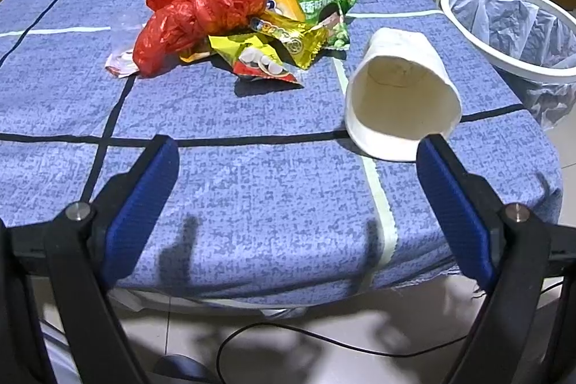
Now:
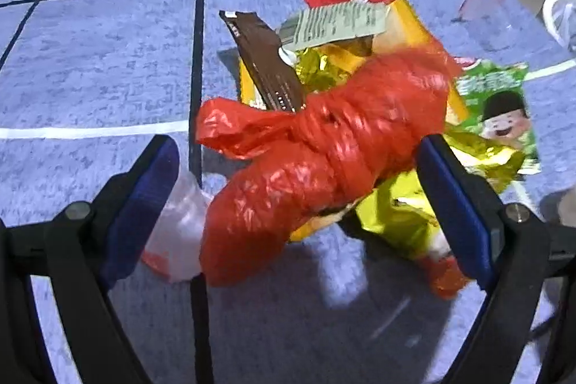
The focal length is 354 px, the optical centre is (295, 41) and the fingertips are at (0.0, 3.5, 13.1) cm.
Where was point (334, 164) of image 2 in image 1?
[194, 7]
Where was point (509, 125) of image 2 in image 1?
[329, 22]
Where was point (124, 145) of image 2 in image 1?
[116, 33]
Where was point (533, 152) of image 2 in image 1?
[345, 38]
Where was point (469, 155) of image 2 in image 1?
[286, 27]
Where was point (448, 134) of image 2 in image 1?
[282, 20]
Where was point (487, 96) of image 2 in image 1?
[321, 9]
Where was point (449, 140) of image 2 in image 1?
[278, 21]
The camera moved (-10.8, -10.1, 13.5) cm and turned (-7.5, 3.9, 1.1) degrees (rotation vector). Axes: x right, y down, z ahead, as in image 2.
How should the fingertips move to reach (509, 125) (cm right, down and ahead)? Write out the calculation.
Same point in image 1: (329, 22)
Lens distortion: too large to triangulate
Estimated depth ≈ 16.2 cm
Right of the camera ≈ 11.6 cm
Down from the camera ≈ 4.5 cm
Offset = (right, down, depth) - fingertips = (11.6, 4.5, 16.2) - (0.0, 3.5, 13.1) = (11.6, 1.0, 3.1) cm
Between the fingers? no
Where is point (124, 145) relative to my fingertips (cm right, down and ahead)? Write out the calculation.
Same point in image 1: (116, 33)
Lens distortion: too large to triangulate
Estimated depth ≈ 16.6 cm
Right of the camera ≈ -9.1 cm
Down from the camera ≈ 5.5 cm
Offset = (right, down, depth) - fingertips = (-9.1, 5.5, 16.6) - (0.0, 3.5, 13.1) = (-9.1, 2.0, 3.5) cm
Between the fingers? no
